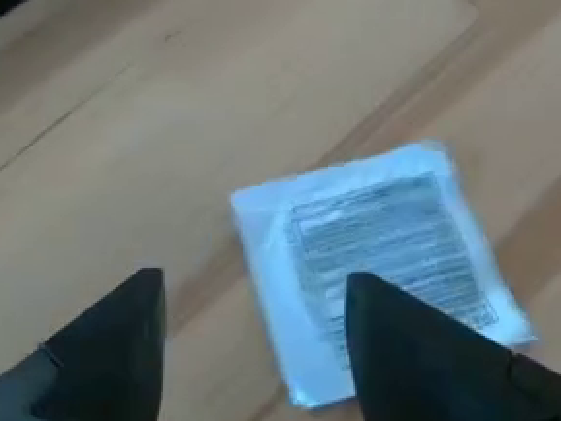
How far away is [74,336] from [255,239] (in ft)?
0.27

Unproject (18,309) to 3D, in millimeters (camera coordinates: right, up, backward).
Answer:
(-64, -24, -148)

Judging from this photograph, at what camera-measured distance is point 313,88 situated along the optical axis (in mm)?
174

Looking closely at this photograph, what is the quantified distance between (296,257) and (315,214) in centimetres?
1.2

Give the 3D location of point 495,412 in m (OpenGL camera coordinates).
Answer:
(0.022, -0.020, -0.067)

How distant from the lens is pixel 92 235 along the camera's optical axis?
0.15 m

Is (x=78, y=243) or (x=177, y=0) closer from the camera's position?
(x=78, y=243)

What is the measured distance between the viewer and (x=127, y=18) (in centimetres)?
17.8

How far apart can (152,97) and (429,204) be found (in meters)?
0.08

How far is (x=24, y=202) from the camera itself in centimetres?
15.7

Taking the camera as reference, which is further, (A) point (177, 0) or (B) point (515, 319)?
(A) point (177, 0)

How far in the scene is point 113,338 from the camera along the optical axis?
76mm

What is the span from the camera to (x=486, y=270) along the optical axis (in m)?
0.16

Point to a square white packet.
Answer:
(379, 262)

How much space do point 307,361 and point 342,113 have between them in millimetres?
67

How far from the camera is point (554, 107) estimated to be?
6.91 inches

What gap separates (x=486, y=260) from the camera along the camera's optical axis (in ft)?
0.52

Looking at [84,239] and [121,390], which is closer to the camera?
[121,390]
